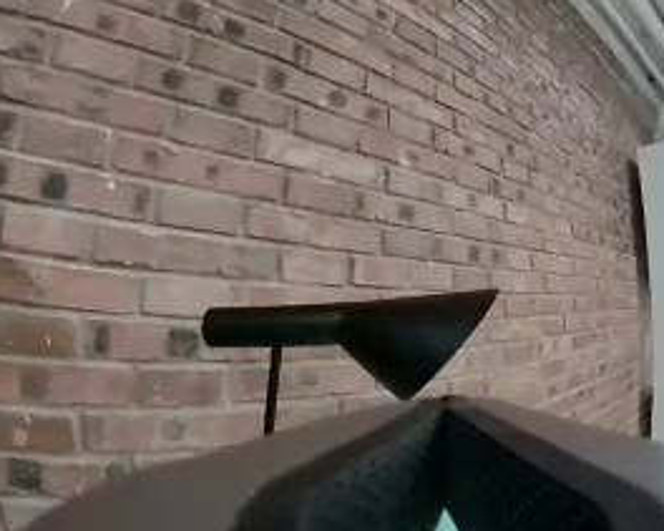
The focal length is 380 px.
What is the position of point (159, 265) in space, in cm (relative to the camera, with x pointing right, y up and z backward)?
(-22.3, -0.3, -50.0)

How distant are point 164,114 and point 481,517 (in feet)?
1.847

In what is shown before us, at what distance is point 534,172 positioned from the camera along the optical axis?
92.6cm

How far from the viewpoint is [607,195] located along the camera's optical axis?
1182 mm

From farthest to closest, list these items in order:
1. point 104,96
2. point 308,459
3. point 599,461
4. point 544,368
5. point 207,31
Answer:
point 544,368, point 207,31, point 104,96, point 308,459, point 599,461

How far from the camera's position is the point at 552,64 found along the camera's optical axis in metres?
1.036

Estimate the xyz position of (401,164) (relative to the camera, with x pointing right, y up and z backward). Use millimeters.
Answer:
(126, 191, -696)

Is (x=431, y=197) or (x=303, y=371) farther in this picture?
(x=431, y=197)

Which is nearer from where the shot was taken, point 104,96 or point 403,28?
point 104,96

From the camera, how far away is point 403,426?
0.099 metres

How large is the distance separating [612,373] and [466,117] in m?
1.079

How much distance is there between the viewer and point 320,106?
2.025 feet

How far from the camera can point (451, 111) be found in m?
0.769

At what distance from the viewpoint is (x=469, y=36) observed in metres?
0.817

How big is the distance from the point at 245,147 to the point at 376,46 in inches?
13.72

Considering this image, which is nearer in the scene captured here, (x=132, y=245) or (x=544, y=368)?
(x=132, y=245)

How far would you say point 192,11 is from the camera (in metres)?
0.511

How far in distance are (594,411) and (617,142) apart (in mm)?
1147

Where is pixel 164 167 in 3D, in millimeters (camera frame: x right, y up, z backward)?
(-227, 125, -504)

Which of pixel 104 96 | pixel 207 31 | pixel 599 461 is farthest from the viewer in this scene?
pixel 207 31

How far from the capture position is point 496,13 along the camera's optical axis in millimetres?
890

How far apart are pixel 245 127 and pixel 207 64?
11.0 cm

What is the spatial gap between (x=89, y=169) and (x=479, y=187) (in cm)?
72.8
